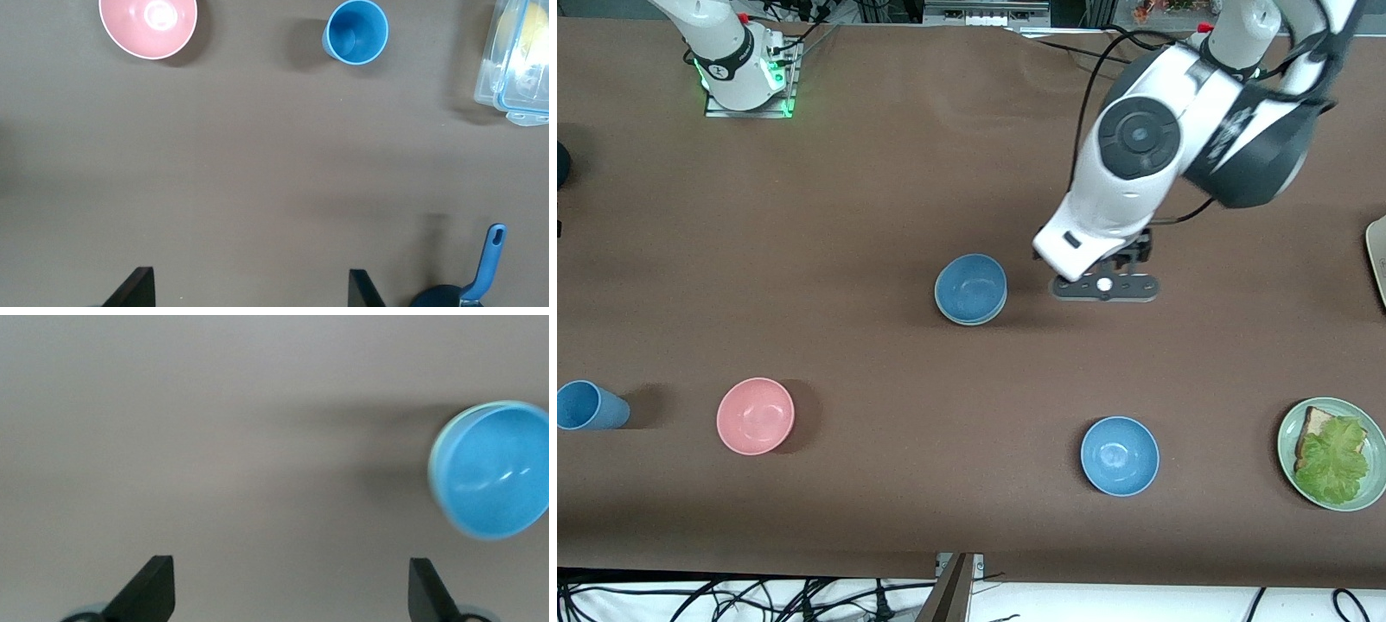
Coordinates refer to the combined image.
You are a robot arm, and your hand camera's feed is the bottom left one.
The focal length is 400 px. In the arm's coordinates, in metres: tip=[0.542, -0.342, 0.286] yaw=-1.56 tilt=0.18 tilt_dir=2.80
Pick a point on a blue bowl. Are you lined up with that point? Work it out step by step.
Blue bowl: pixel (504, 471)
Where the gripper would land: (324, 406)
Gap right in the picture ~ 0.197 m
Gap up in the picture ~ -0.070 m
Picture right, in the arm's axes = (cos(yaw), sin(yaw)) = (cos(-1.56), sin(-1.56)) = (0.011, -1.000)
Picture up, in the arm's axes = (-sin(yaw), cos(yaw)) = (1.000, 0.011)
Move = gap right * picture right + gap up * picture up = 0.197 * (0.011, -1.000) + (-0.070) * (1.000, 0.011) = (-0.068, -0.198) m
New position = tip + move = (0.542, -0.342) + (-0.068, -0.198) = (0.474, -0.540) m
Distance to move = sqrt((-0.068)**2 + (-0.198)**2) = 0.209 m
Lined up (within 0.02 m)? 0.209 >= 0.02, so no
